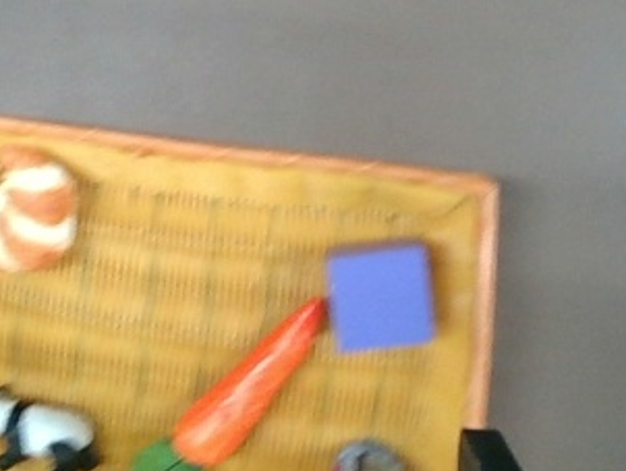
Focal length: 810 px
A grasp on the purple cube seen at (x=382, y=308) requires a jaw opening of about 0.063 meters.
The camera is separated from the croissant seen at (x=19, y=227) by 0.544 meters.
